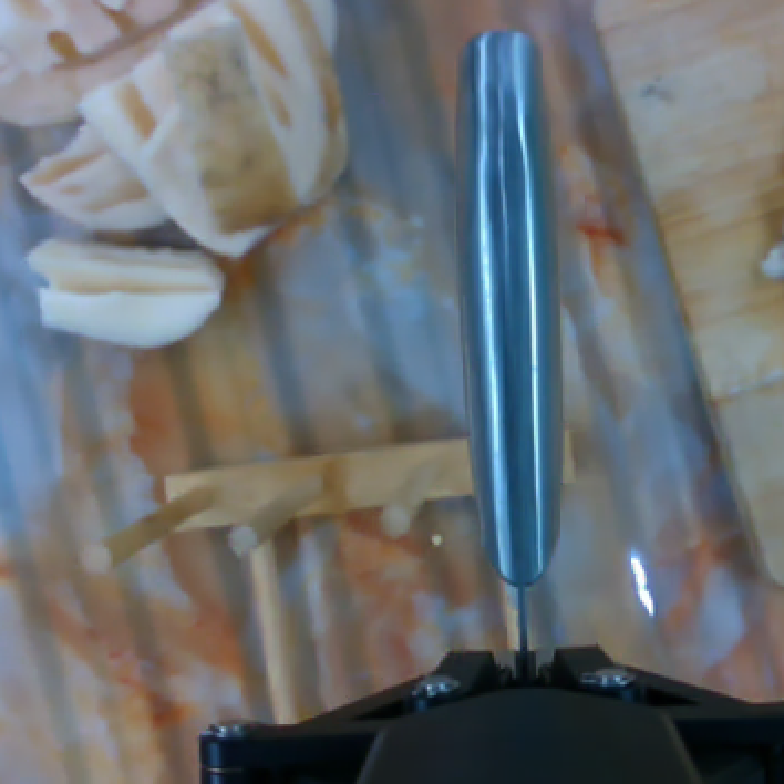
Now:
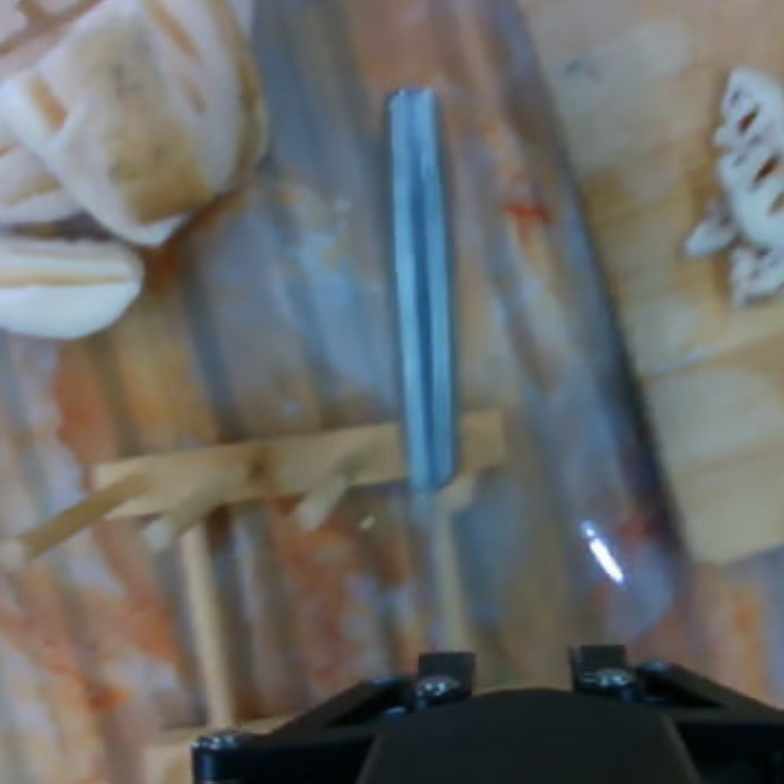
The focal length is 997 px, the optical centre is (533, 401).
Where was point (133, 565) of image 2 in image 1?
[202, 579]
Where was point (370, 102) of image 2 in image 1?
[450, 123]
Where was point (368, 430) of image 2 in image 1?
[439, 445]
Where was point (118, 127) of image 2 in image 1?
[209, 135]
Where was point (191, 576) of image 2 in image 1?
[257, 590]
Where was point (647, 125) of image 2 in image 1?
[726, 147]
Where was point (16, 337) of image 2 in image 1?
[93, 345]
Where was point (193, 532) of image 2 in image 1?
[264, 546]
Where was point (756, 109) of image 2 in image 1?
out of view
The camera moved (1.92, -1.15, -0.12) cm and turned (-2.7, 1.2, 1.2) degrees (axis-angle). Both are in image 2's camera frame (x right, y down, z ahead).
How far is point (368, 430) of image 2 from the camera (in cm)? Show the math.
In image 1: (439, 445)
Lens distortion: small
Without the rotation = (439, 445) rotated by (2.7, -1.2, -1.2) degrees = (418, 400)
Shift in x = 418 − 368 = 50 px
Pixels from centre = 418 − 533 = -115 px
Depth = (focal length × move right − pixels from centre × move ahead) / shift = (997 × 1.92 − (-115) × (-0.12)) / 50 = (1914.24 − 13.8) / 50 = 1900.44 / 50 = 38.0 cm
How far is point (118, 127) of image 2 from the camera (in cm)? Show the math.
In image 1: (209, 135)
Lens distortion: small
Without the rotation = (209, 135) rotated by (2.7, -1.2, -1.2) degrees = (175, 89)
Shift in x = 175 − 118 = 57 px
Pixels from centre = 175 − 533 = -358 px
Depth = (focal length × move right − pixels from centre × move ahead) / shift = (997 × 1.92 − (-358) × (-0.12)) / 57 = (1914.24 − 42.96) / 57 = 1871.28 / 57 = 32.8 cm
